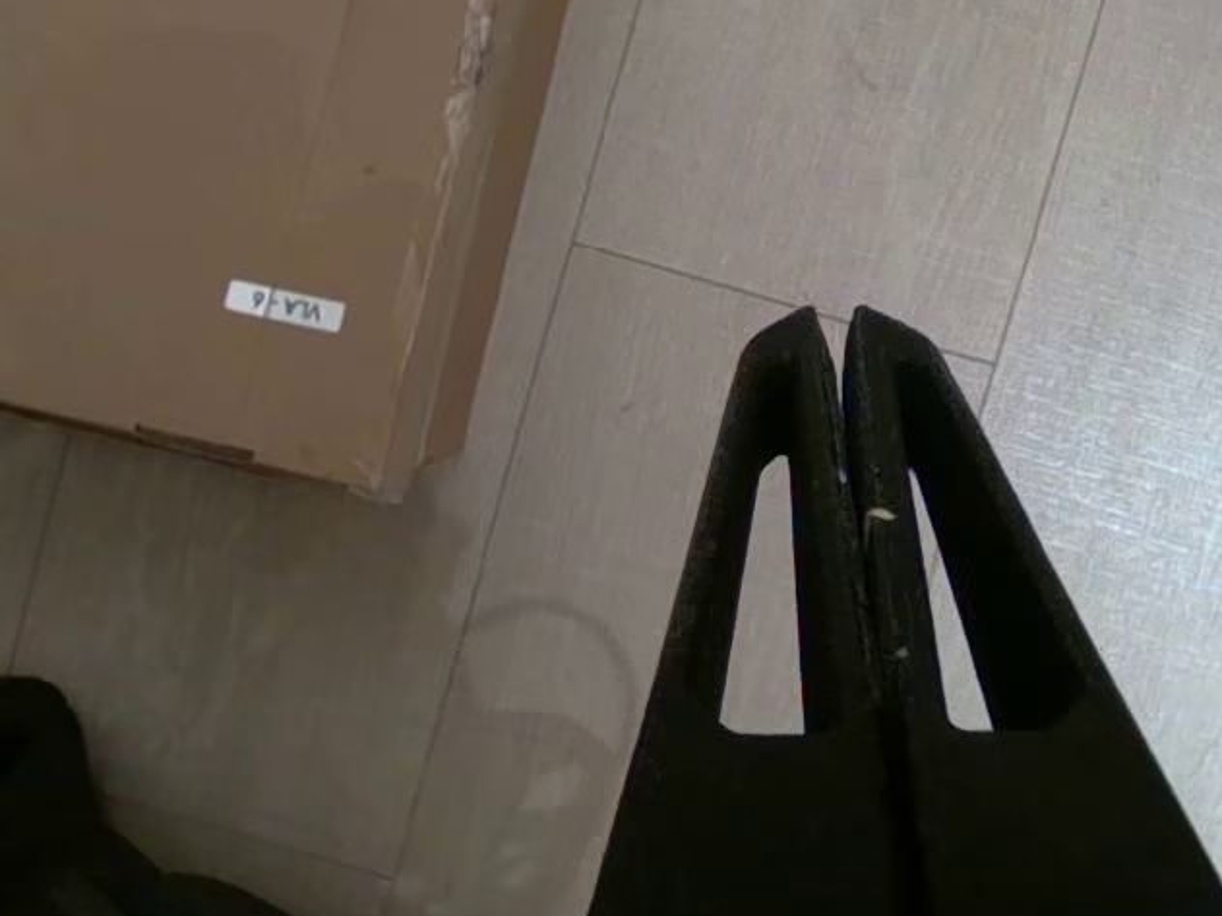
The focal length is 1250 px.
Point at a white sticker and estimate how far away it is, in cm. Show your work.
Location: (258, 303)
Edge pixels: (227, 294), (343, 319)
Apparent size = √((343 − 227)² + (319 − 294)²) = 119 px
True size ≈ 4.0 cm
Depth = focal length × true size / apparent size = 1250 × 4.0 / 119 = 42.0 cm
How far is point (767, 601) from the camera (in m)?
0.586
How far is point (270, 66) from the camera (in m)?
0.428
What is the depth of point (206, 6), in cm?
42.9
